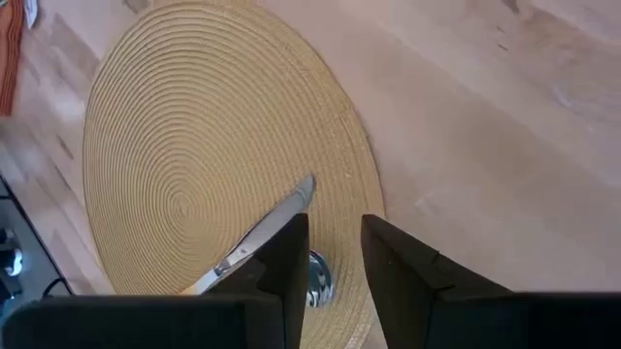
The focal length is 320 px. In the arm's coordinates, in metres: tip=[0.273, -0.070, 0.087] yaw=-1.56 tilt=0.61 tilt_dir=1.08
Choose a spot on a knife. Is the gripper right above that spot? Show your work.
Knife: at (294, 204)
Going straight down, the gripper lands at: (408, 196)
Error right in the image ~ -0.080 m
Error up in the image ~ -0.012 m
Image right, in the arm's axes = (cos(yaw), sin(yaw)) = (cos(-1.56), sin(-1.56)) = (0.011, -1.000)
Image up, in the arm's axes = (-sin(yaw), cos(yaw)) = (1.000, 0.011)
Move = error right * image right + error up * image up = -0.080 * (0.011, -1.000) + (-0.012) * (1.000, 0.011) = (-0.013, 0.080) m
Target = tip + move = (0.273, -0.070) + (-0.013, 0.080) = (0.260, 0.010) m
Length of the move = sqrt((-0.013)**2 + 0.080**2) = 0.081 m
Lined up (within 0.02 m)? 0.081 >= 0.02, so no
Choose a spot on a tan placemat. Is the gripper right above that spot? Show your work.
Tan placemat: at (220, 114)
Going straight down, the gripper lands at: (408, 196)
Error right in the image ~ -0.148 m
Error up in the image ~ 0.055 m
Image right, in the arm's axes = (cos(yaw), sin(yaw)) = (cos(-1.56), sin(-1.56)) = (0.011, -1.000)
Image up, in the arm's axes = (-sin(yaw), cos(yaw)) = (1.000, 0.011)
Move = error right * image right + error up * image up = -0.148 * (0.011, -1.000) + 0.055 * (1.000, 0.011) = (0.053, 0.149) m
Target = tip + move = (0.273, -0.070) + (0.053, 0.149) = (0.326, 0.079) m
Length of the move = sqrt(0.053**2 + 0.149**2) = 0.158 m
Lined up (within 0.02 m)? 0.158 >= 0.02, so no
